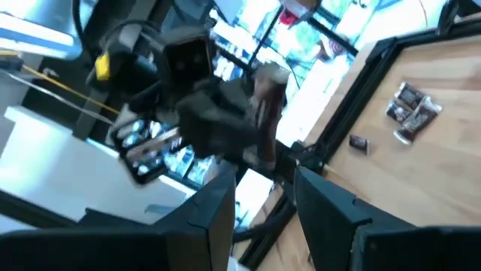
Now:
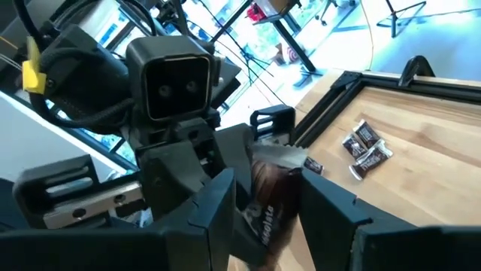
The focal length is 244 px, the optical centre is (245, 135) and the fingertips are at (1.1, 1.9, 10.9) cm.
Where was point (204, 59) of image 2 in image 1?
[202, 40]
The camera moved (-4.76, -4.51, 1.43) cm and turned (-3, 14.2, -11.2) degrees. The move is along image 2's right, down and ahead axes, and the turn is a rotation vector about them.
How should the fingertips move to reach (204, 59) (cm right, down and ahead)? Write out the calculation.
Match in image 1: (202, 40)
Lens distortion: small
Without the rotation = (202, 40) rotated by (3, -14.2, 11.2) degrees = (157, 4)
Shift in y = 4 - 59 = -55 px
Pixels from centre = 4 - 135 = -131 px
Depth = (focal length * move down - pixels from centre * move ahead) / shift = (244 * (-4.51) - (-131) * 1.43) / (-55) = (-1100.44 - (-187.33)) / (-55) = -913.11 / (-55) = 16.6 cm
Right of the camera = (x - centre x) * depth / focal length = (204 - 245) * 16.6 / 244 = -2.8 cm
Down from the camera = (y - centre y) * depth / focal length = (59 - 135) * 16.6 / 244 = -5.2 cm
From the fingertips = (right, down, depth) - fingertips = (-2.8, -5.2, 16.6) - (1.1, 1.9, 10.9) = (-3.9, -7.1, 5.7) cm
If I closed now, would that point be between the fingertips? no
